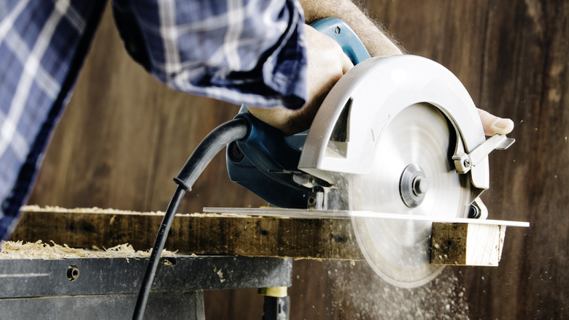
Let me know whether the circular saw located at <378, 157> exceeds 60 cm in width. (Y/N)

N

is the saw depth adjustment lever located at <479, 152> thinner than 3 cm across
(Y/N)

Y

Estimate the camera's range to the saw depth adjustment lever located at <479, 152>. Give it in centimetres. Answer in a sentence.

Along the camera's viewing axis, the saw depth adjustment lever located at <479, 152> is 85 cm out.

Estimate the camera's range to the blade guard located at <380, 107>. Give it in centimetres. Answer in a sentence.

The blade guard located at <380, 107> sits 75 cm from the camera.

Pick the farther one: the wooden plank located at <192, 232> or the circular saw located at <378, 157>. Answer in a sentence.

Comparing the circular saw located at <378, 157> and the wooden plank located at <192, 232>, the more distant object is the wooden plank.

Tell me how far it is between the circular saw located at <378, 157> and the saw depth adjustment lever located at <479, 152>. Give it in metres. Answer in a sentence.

The 3D distance between the circular saw located at <378, 157> and the saw depth adjustment lever located at <479, 152> comes to 0.14 m.

